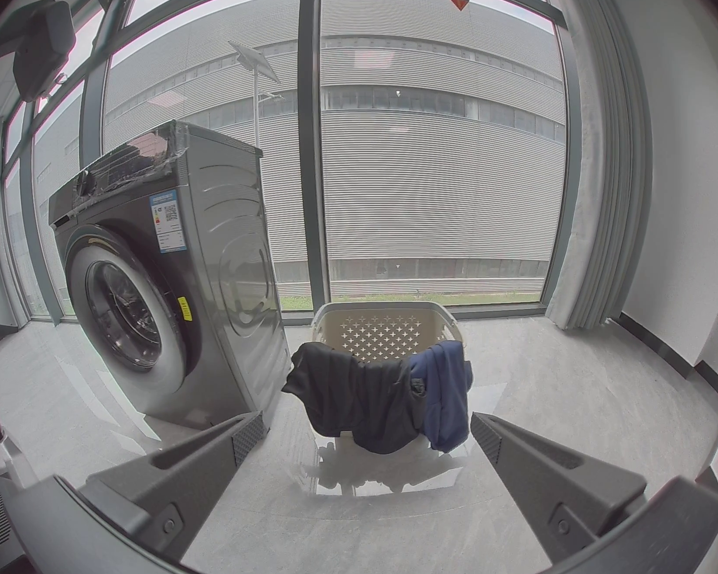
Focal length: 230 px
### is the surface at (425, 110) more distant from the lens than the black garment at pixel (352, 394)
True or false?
True.

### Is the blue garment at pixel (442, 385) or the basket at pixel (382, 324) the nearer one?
Checking the blue garment at pixel (442, 385) against the basket at pixel (382, 324), the one with less depth is the blue garment.

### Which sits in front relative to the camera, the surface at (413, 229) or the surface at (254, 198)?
Between the surface at (254, 198) and the surface at (413, 229), the nearer to the camera turns out to be the surface at (254, 198).

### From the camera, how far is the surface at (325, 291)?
The photo places the surface at (325, 291) at a depth of 43.6 inches.

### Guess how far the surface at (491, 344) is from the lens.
The camera's distance to the surface at (491, 344) comes out to 39.5 inches.

